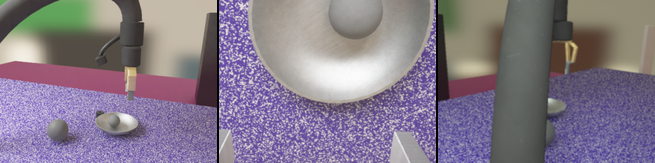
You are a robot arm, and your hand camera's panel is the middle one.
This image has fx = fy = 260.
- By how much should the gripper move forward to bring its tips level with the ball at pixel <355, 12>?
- 87 millimetres from the fingertips.
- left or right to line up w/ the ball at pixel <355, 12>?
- Right.
